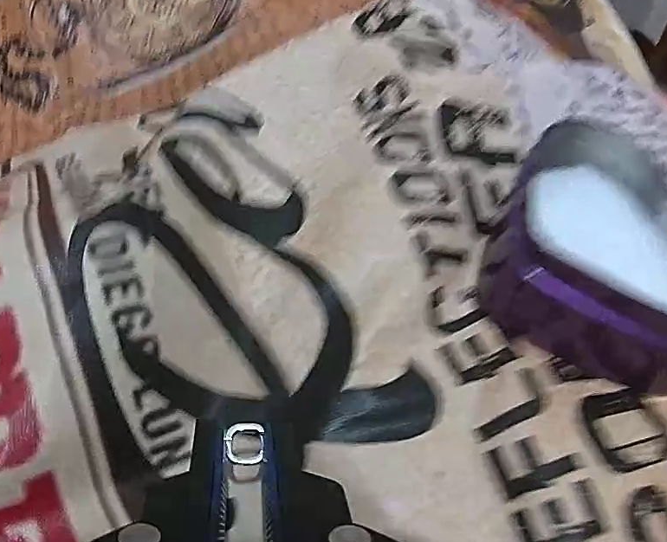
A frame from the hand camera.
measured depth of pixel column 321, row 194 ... 8 in
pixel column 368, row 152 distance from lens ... 8 in
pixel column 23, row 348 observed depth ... 5 in
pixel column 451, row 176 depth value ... 8 in
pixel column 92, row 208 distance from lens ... 6 in
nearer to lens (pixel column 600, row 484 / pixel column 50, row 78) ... pixel column 600, row 484
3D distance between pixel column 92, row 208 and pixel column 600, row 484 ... 7 in
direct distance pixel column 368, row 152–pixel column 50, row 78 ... 10 in
